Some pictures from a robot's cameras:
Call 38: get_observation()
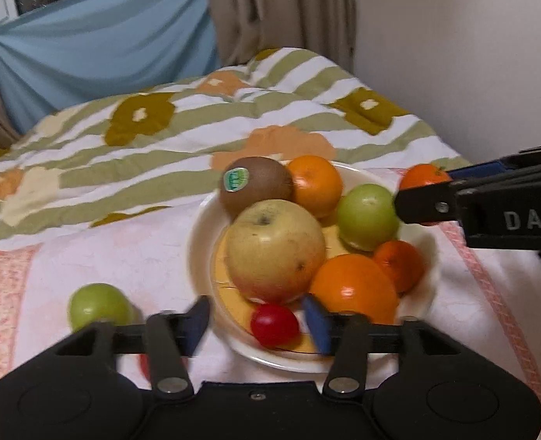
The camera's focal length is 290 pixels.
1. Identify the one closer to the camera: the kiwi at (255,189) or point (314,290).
point (314,290)
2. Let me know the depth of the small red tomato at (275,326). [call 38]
The depth is 17.2 cm.
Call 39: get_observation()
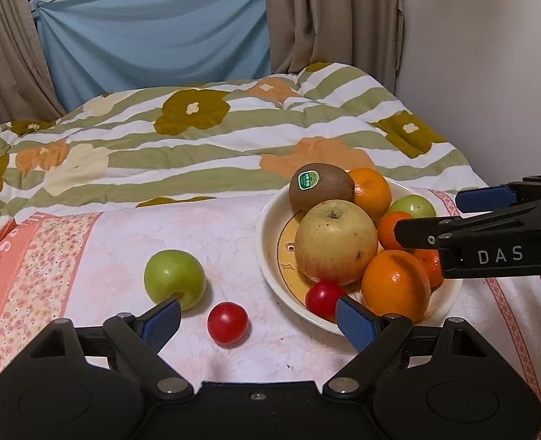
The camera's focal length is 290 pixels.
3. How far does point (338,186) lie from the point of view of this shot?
It's roughly 26.0 cm from the lens.
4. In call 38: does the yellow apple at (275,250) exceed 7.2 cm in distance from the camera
yes
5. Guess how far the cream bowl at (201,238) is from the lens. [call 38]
Somewhere near 23.4 cm.
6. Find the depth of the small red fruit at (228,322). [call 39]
Estimated at 20.8 cm.
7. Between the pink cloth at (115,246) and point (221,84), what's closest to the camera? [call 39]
The pink cloth at (115,246) is nearer the lens.
